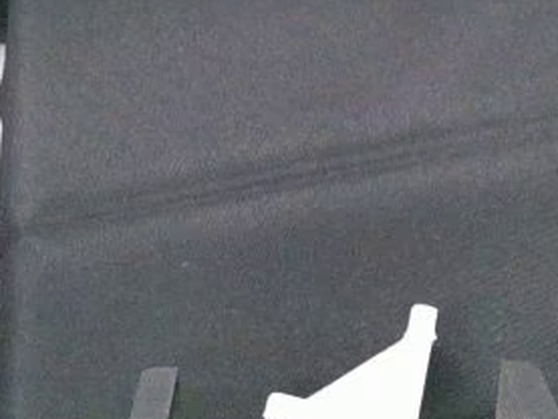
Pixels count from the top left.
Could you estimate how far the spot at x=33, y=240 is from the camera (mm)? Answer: 277
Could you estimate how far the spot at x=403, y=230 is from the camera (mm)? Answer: 268
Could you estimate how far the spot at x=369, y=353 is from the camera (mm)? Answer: 253
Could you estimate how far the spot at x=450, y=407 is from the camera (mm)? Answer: 245
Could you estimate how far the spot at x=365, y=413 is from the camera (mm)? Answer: 215
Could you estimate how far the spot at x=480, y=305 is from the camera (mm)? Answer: 256
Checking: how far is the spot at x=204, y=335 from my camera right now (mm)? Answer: 260
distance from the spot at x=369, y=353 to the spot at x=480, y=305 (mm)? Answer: 38
